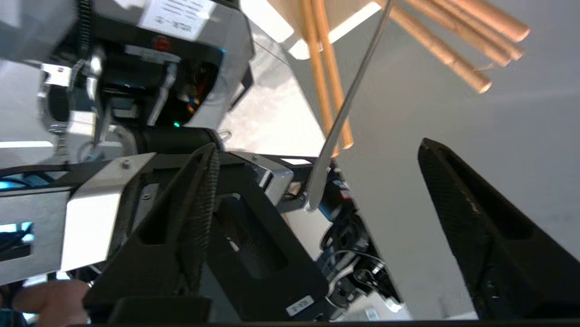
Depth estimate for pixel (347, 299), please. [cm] Depth: 63.6 cm.
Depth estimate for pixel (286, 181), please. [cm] Depth: 57.3 cm.
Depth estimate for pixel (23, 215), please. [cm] Depth: 31.5 cm.
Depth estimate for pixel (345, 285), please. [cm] Depth: 63.5 cm.
